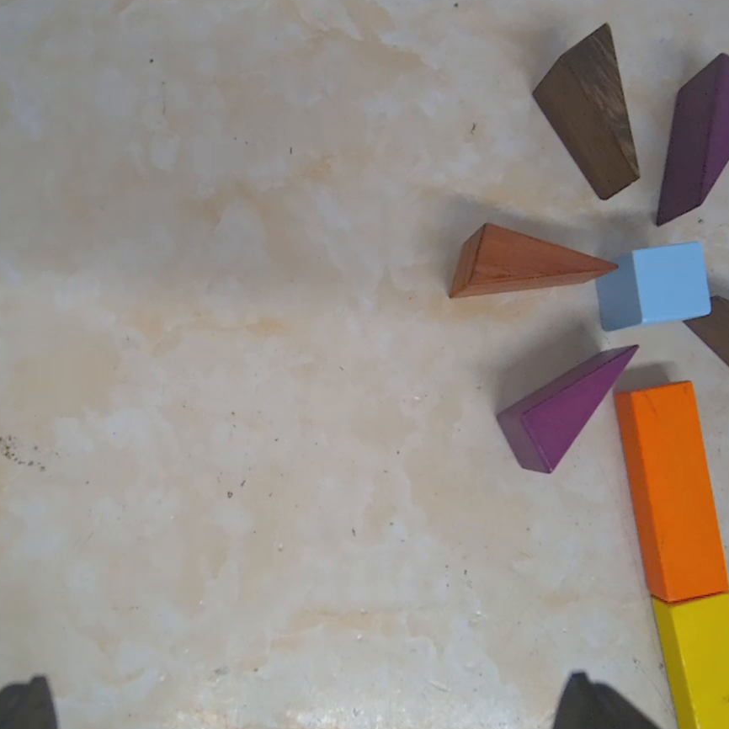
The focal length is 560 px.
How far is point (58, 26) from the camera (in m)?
0.261
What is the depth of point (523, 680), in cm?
25.7
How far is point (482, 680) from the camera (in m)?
0.257
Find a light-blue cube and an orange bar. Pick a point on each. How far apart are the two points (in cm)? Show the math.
Light-blue cube: pixel (654, 290), depth ≈ 23.5 cm
Orange bar: pixel (660, 426), depth ≈ 24.9 cm
Offset across the image ≈ 5.5 cm
Depth offset = 24.9 - 23.5 = 1.4 cm
Straight-line distance = √(offset across the image² + depth offset²) = √(5.5² + 1.4²) = 5.7 cm
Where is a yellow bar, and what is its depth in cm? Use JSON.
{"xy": [699, 626], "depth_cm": 24.7}
